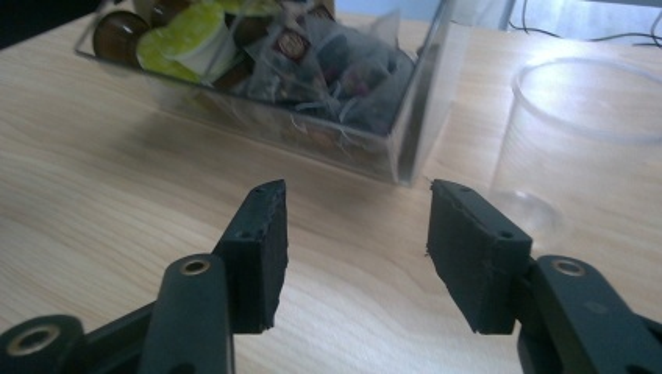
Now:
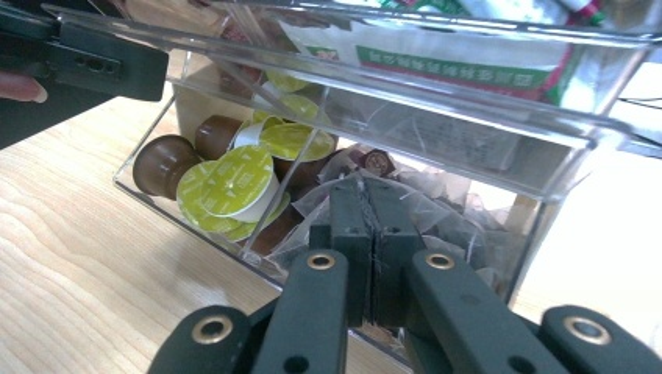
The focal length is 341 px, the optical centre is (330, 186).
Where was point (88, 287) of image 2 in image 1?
[61, 164]
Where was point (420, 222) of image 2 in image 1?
[356, 52]
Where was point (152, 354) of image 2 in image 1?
[129, 201]
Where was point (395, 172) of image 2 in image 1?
[335, 24]
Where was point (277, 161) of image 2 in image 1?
[227, 15]
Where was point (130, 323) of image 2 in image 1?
[106, 183]
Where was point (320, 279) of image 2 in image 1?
on the gripper
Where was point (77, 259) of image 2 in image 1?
[46, 146]
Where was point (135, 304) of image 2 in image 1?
[108, 171]
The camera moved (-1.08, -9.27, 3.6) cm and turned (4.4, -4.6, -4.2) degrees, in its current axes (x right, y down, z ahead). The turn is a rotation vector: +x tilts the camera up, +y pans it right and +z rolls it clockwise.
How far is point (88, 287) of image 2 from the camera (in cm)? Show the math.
Same point in image 1: (61, 164)
Lens distortion: small
With the camera's turn undone = (61, 164) rotated by (-4.4, 4.6, 4.2) degrees = (105, 173)
Parallax in y = 173 - 287 = -114 px
Pixels from centre = 173 - 186 = -13 px
Depth = (focal length * move down - pixels from centre * move ahead) / parallax = (341 * (-9.27) - (-13) * 3.6) / (-114) = (-3161.07 - (-46.8)) / (-114) = -3114.27 / (-114) = 27.3 cm
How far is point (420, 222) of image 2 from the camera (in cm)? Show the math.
Same point in image 1: (356, 52)
Lens distortion: small
With the camera's turn undone = (356, 52) rotated by (-4.4, 4.6, 4.2) degrees = (391, 83)
Parallax in y = 83 - 222 = -139 px
Pixels from centre = 83 - 186 = -103 px
Depth = (focal length * move down - pixels from centre * move ahead) / parallax = (341 * (-9.27) - (-103) * 3.6) / (-139) = (-3161.07 - (-370.8)) / (-139) = -2790.27 / (-139) = 20.1 cm
